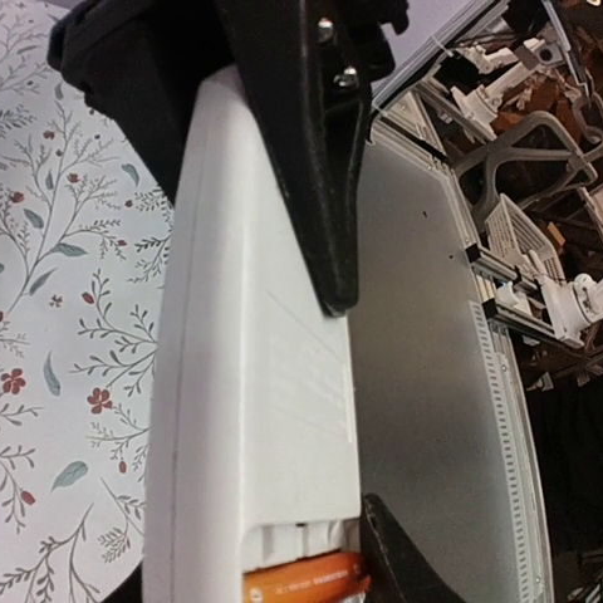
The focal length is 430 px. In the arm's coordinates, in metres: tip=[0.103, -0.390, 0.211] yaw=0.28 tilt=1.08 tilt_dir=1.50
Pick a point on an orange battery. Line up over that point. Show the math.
Orange battery: pixel (328, 578)
Spot straight below the gripper: (109, 512)
Error right in the picture ≈ -0.010 m (as if seen from straight overhead; perspective puts the point's pixel right of the landing spot)
Error up in the picture ≈ -0.012 m
Picture right, in the arm's axes = (cos(yaw), sin(yaw)) = (cos(0.28), sin(0.28)) = (0.961, 0.276)
Picture up, in the arm's axes = (-sin(yaw), cos(yaw)) = (-0.276, 0.961)
Move = error right * picture right + error up * picture up = -0.010 * (0.961, 0.276) + (-0.012) * (-0.276, 0.961) = (-0.006, -0.014) m
Target = tip + move = (0.103, -0.390) + (-0.006, -0.014) = (0.097, -0.404) m
Length of the move = sqrt((-0.006)^2 + (-0.014)^2) = 0.015 m
Lined up before moving (within 0.02 m)? 0.015 < 0.02, so yes
